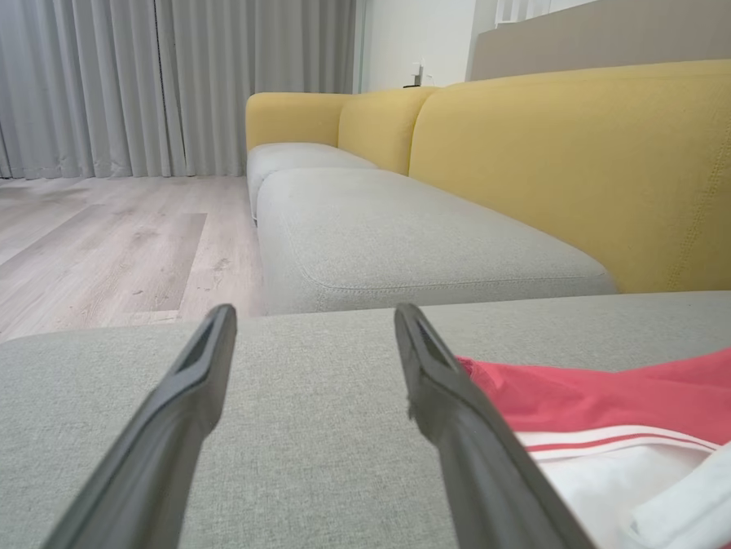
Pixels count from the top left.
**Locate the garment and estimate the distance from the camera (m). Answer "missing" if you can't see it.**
(673, 392), 0.26m

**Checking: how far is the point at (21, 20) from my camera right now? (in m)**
About 2.56m

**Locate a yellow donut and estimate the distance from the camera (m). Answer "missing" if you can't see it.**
missing

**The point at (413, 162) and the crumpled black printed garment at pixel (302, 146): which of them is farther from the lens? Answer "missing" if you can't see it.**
missing

